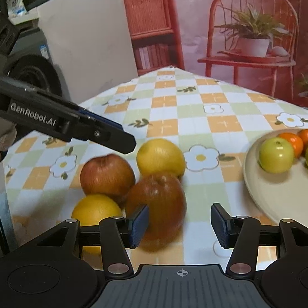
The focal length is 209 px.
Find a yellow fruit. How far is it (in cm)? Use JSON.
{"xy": [160, 158], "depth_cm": 22.8}
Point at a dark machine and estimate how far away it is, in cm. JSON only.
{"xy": [31, 75], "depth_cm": 89.1}
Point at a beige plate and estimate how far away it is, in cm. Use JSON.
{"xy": [301, 203], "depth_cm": 20.8}
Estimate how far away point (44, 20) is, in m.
0.864
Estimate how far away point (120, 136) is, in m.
0.168
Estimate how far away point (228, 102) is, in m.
0.420
